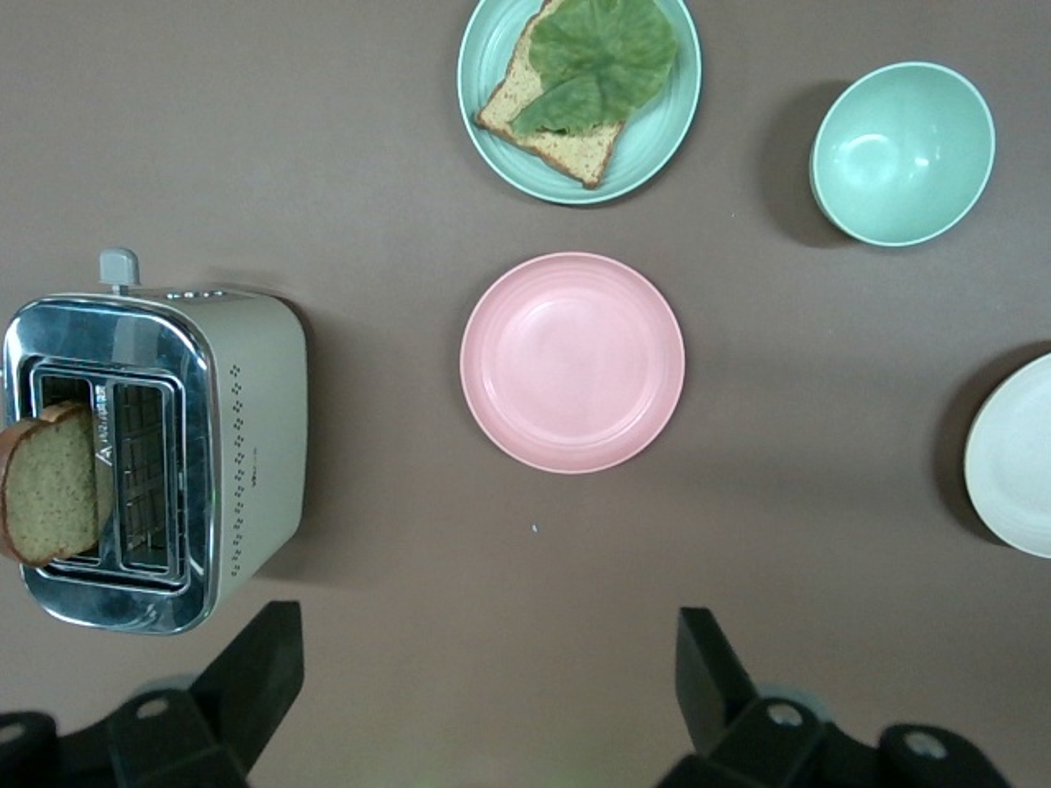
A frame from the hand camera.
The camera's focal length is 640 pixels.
What's the pink plate at (570, 353)'s width? In meters, please.
0.202 m

how far is the pale plate at (1009, 444) from the blue plate at (654, 132) in real life
In meters, please.
0.414 m

